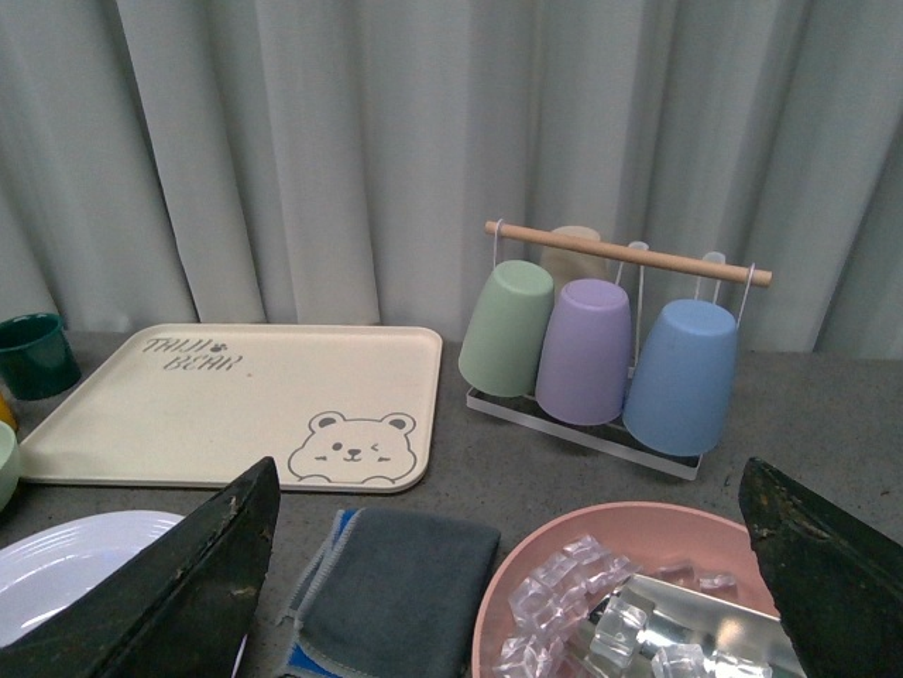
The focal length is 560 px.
Q: Does the plate @ (71,567) lie on the left-hand or right-hand side of the gripper?
A: Left.
Q: How far does the camera sit from the plate @ (71,567) (m)?
A: 0.392 m.
Q: The plate @ (71,567): how far above or below the gripper axis, as the wrist camera sees it (m)?
A: 0.262 m down.
